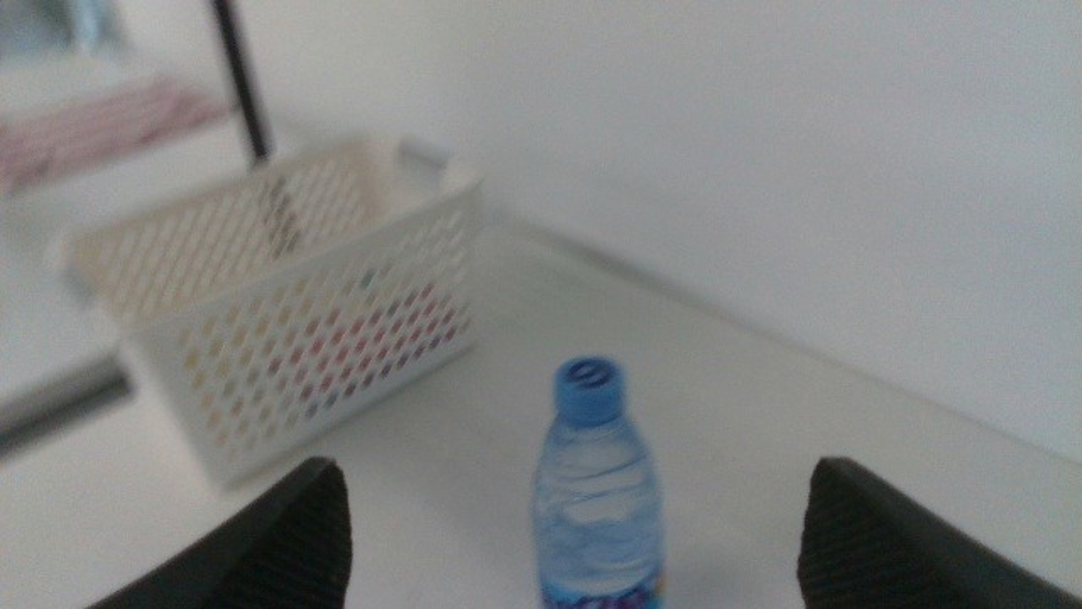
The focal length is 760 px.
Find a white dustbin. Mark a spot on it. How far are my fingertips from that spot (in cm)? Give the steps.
Where the fingertips would meet: pixel (584, 507), depth: about 11.9 cm
White dustbin: pixel (289, 290), depth: about 49.0 cm
Forward = object depth - fingertip depth = 49.0 - 11.9 = 37.1 cm
Right of the fingertips: about -16.7 cm
Down from the fingertips: about -4.0 cm
Straight-line distance = sqrt(forward^2 + right^2 + down^2) = sqrt(37.1^2 + (-16.7)^2 + (-4.0)^2) = 40.9 cm
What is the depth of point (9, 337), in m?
0.73
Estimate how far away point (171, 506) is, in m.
0.53
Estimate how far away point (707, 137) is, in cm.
59.3
